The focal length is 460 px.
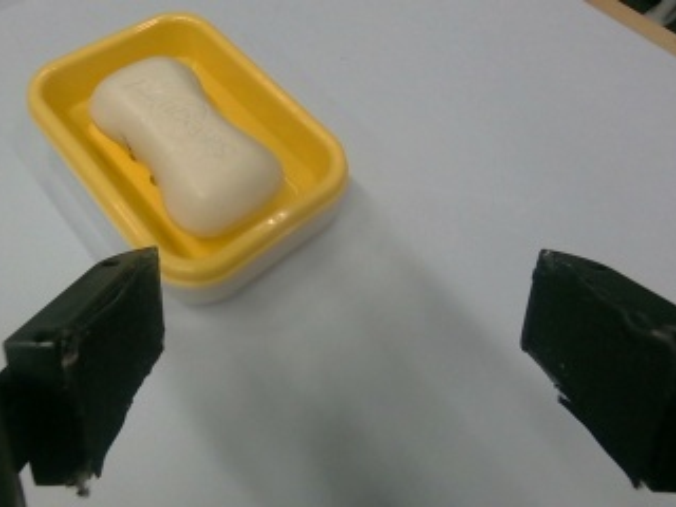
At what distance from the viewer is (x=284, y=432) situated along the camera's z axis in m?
0.175

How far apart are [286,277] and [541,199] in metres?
0.141

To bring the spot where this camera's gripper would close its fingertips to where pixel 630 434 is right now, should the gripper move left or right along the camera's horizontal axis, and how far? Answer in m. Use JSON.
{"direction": "right", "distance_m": 0.045}

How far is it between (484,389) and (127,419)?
143 mm

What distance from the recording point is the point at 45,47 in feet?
0.793

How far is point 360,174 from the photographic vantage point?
23.6 cm

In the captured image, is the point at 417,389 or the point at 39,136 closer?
the point at 417,389

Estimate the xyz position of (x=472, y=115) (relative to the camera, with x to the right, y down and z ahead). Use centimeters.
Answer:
(7.5, -7.9, 26.8)

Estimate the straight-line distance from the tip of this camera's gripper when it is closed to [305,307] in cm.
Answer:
8.9

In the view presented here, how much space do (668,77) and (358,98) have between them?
0.205 meters

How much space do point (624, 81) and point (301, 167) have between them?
0.226 m

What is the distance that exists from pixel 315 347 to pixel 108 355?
0.128 m

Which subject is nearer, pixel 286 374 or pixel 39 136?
pixel 286 374

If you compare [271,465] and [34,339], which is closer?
[34,339]

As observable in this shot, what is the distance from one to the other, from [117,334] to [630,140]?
30.0 cm

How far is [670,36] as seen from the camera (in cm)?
35.9

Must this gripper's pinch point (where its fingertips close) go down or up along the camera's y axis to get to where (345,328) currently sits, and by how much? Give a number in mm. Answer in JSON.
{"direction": "down", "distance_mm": 26}

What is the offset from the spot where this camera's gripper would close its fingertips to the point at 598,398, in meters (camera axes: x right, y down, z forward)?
(0.043, 0.017, -0.035)

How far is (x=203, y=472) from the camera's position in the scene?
164 mm

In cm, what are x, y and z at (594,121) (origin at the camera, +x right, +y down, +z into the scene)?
(14.9, -7.7, 28.1)

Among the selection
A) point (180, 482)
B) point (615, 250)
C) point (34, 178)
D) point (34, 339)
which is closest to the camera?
point (34, 339)

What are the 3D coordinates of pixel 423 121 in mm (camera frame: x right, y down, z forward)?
(47, -73, 260)

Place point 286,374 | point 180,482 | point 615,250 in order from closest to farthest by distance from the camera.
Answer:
1. point 180,482
2. point 286,374
3. point 615,250

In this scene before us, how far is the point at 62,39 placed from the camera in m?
0.247

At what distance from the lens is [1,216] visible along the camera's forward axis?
0.635 ft

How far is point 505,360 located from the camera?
0.203 meters

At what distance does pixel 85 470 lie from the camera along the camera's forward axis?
0.063 metres
